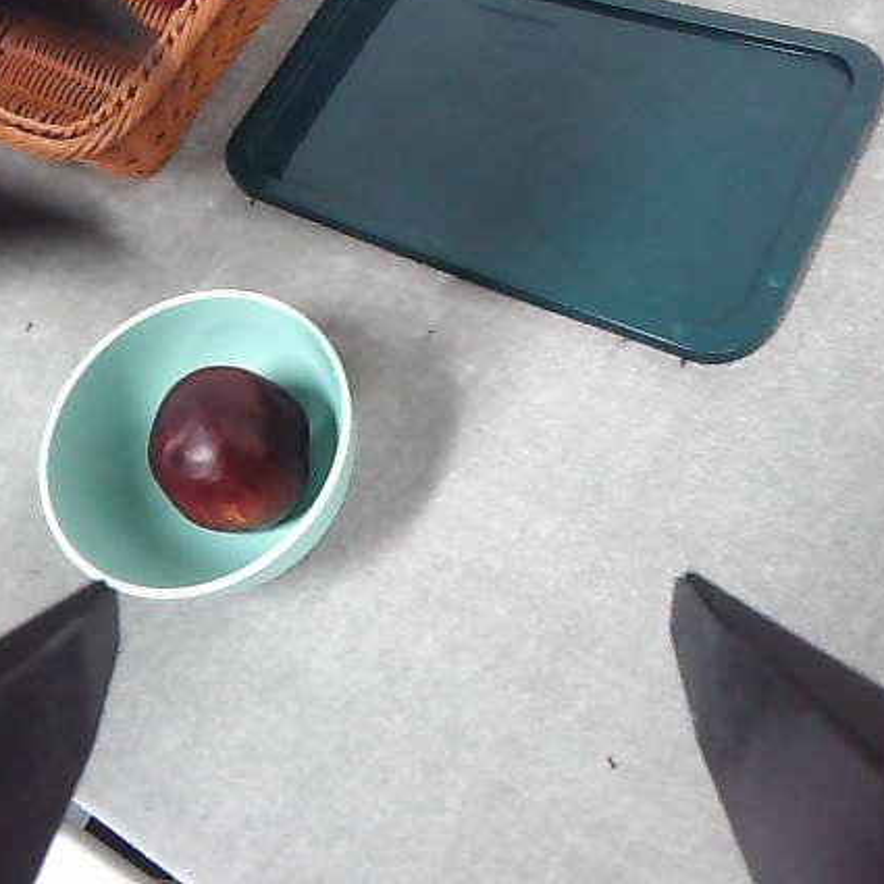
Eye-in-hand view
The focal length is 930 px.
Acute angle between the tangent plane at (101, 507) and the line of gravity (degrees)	24
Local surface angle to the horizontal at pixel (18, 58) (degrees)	4
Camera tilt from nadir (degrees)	24
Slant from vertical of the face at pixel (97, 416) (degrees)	27
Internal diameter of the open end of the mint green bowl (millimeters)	116
